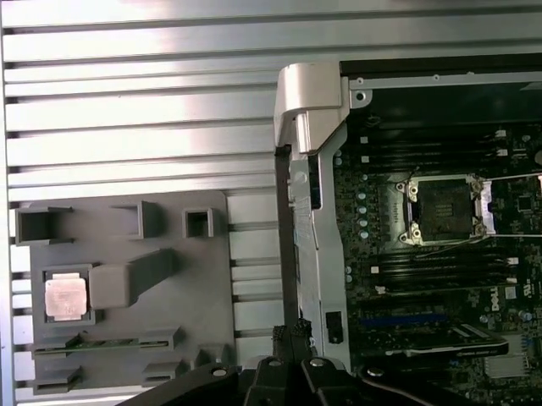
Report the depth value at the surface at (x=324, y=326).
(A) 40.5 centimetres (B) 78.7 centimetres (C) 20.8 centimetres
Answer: C
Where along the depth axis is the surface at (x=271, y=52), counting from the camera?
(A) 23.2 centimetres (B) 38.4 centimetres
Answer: B
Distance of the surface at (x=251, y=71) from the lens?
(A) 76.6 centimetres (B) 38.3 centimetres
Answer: B
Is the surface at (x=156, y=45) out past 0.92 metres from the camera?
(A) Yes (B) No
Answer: B
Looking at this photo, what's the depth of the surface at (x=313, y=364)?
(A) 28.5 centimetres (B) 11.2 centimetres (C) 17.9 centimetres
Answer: B
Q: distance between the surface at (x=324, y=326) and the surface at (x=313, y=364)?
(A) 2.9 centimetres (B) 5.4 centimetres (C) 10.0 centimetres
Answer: C
